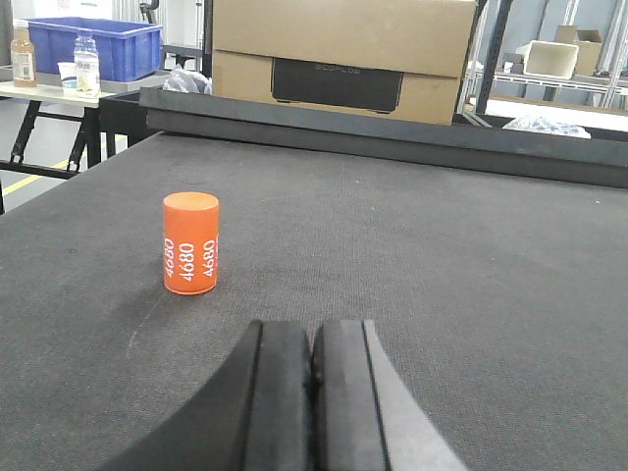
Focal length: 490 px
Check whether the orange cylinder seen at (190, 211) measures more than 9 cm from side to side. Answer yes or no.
No
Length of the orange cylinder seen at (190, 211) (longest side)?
8.6 cm
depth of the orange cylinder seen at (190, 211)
38.4 cm
